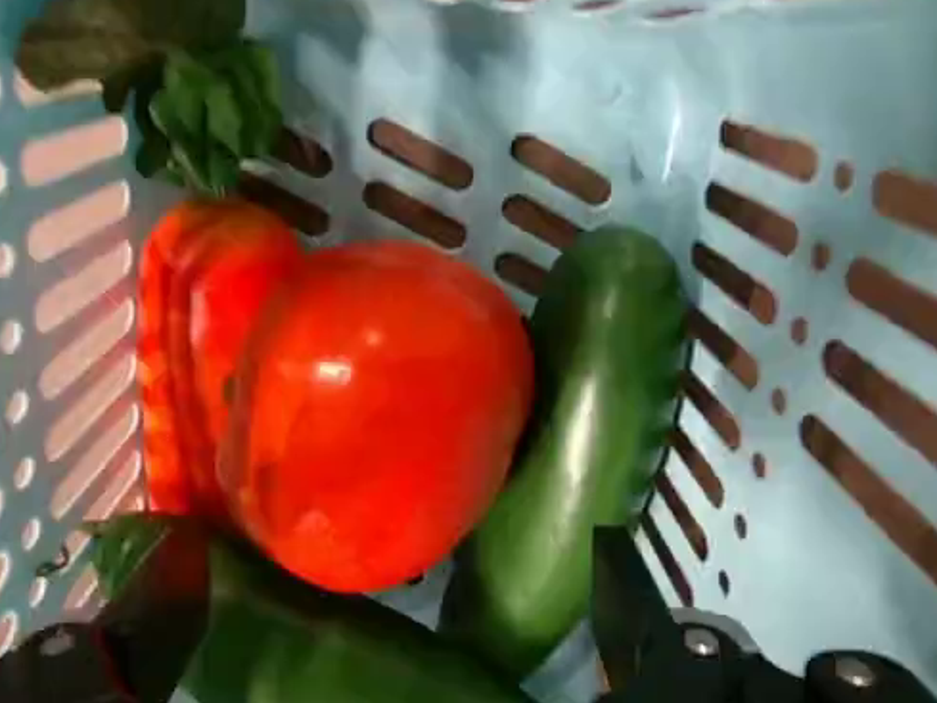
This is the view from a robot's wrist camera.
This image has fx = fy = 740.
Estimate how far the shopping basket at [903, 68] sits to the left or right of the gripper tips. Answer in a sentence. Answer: The side-to-side move that centers the gripper on the shopping basket at [903, 68] is 85 mm to the right.
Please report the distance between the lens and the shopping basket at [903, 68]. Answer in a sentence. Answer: Along the camera's viewing axis, the shopping basket at [903, 68] is 122 mm out.
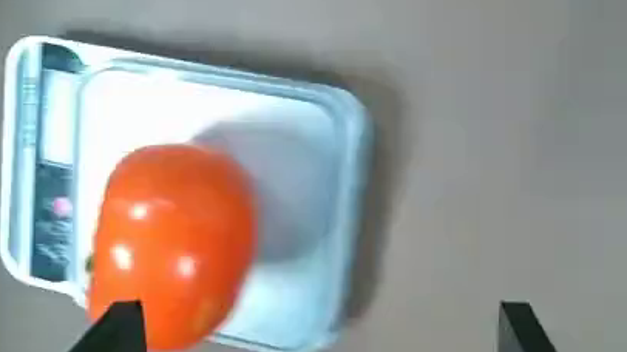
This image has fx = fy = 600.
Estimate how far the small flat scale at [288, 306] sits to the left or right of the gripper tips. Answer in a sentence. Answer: The side-to-side move that centers the gripper on the small flat scale at [288, 306] is 28 mm to the left.
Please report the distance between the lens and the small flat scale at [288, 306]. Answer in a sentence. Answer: Along the camera's viewing axis, the small flat scale at [288, 306] is 308 mm out.
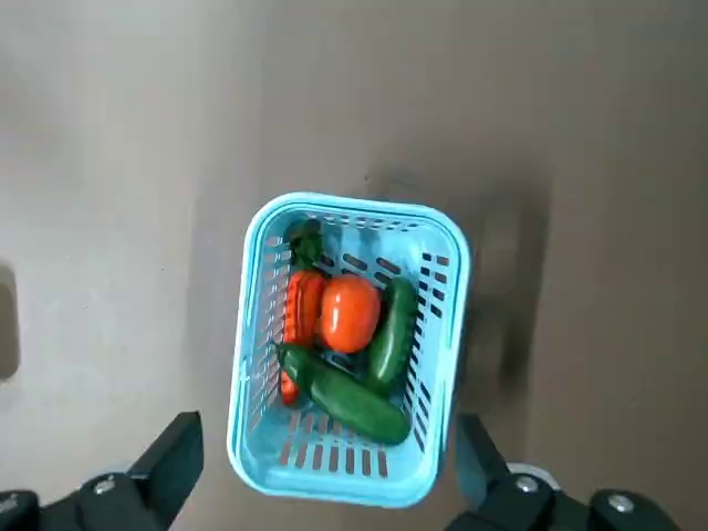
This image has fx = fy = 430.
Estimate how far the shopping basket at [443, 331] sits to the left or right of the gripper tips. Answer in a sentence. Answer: The side-to-side move that centers the gripper on the shopping basket is 89 mm to the right.
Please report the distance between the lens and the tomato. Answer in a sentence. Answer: Along the camera's viewing axis, the tomato is 461 mm out.
